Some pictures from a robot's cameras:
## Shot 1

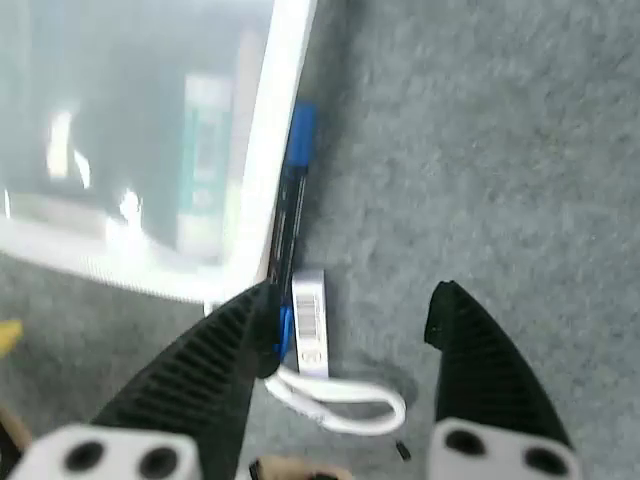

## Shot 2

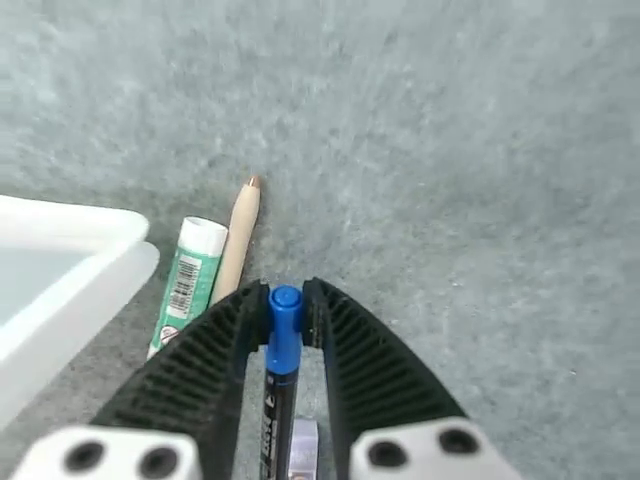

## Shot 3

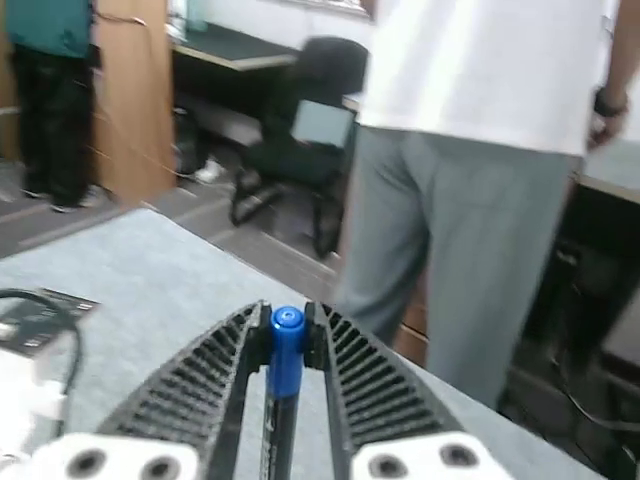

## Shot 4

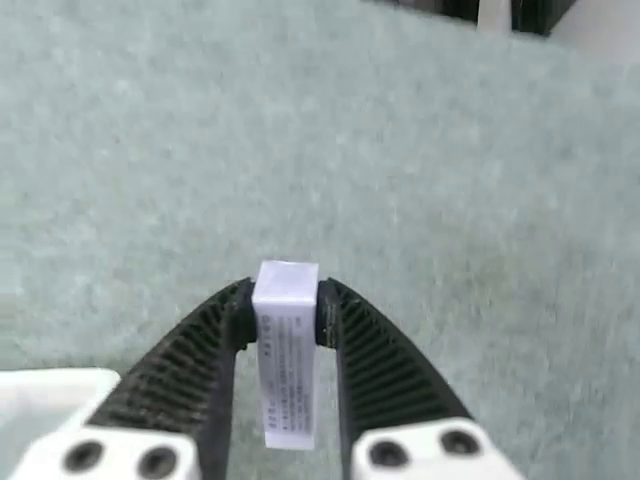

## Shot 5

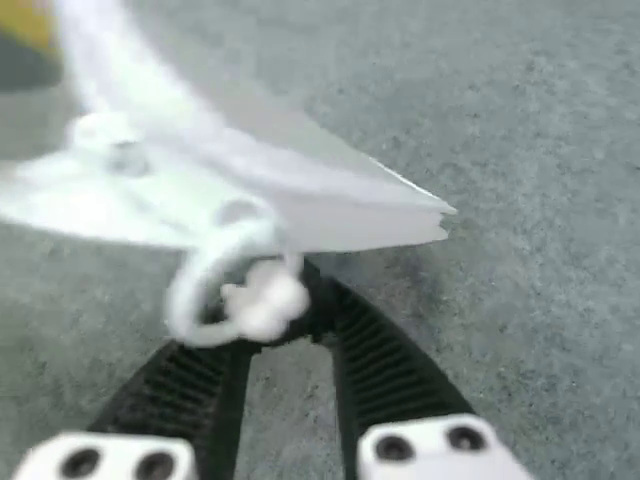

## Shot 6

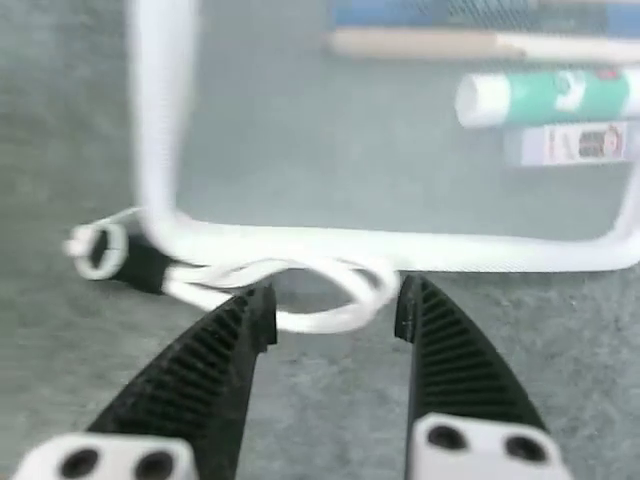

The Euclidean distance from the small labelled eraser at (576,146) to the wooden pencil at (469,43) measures 62 mm.
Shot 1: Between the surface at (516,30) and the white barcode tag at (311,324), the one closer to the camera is the surface at (516,30).
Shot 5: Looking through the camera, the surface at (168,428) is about 80 mm away.
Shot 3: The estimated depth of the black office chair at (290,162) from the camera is 1611 mm.
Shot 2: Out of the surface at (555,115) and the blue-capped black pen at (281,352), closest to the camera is the blue-capped black pen at (281,352).
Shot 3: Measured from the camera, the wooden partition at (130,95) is 1695 mm away.
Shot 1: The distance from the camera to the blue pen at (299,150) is 194 mm.
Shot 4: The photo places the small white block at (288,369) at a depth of 137 mm.
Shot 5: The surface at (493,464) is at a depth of 70 mm.
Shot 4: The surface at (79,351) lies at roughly 266 mm from the camera.
